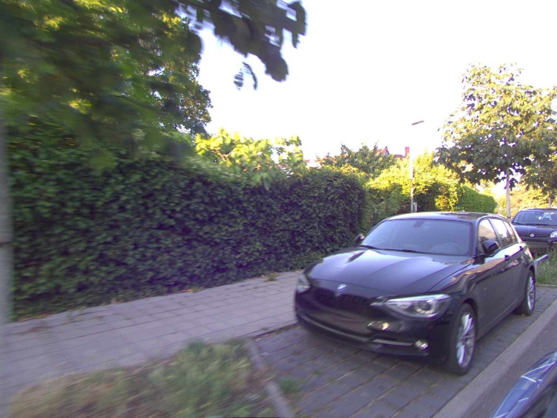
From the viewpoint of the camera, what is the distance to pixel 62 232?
4756mm

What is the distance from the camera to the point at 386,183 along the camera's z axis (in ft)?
45.7

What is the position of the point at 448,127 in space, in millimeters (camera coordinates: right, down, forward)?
(4644, -2159, 9804)

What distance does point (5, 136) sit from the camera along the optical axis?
161cm

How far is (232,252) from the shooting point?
718 cm

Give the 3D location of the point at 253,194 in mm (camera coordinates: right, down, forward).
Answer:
(-544, -292, 7359)

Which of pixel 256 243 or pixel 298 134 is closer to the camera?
pixel 256 243

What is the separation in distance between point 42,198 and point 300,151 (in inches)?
216

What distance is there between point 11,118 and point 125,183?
2609mm

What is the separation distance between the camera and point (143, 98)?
2.44 metres

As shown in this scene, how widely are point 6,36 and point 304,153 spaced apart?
766cm

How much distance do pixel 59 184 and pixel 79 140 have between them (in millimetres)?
654

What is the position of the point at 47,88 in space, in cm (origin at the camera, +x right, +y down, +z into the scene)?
(-143, -71, 203)

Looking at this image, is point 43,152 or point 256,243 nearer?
point 43,152

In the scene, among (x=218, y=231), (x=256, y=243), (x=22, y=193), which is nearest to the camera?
(x=22, y=193)

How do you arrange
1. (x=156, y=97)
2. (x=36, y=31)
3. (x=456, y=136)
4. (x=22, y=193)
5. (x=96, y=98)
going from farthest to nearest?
(x=456, y=136), (x=22, y=193), (x=156, y=97), (x=96, y=98), (x=36, y=31)

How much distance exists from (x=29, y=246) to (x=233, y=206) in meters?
3.59

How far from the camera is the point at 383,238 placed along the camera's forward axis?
4.63 meters

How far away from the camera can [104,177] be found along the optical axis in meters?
5.07

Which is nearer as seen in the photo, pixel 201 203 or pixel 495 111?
pixel 201 203

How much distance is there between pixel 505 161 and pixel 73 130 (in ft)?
29.4

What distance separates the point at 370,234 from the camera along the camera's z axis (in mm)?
4921

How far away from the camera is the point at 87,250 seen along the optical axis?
16.5 ft
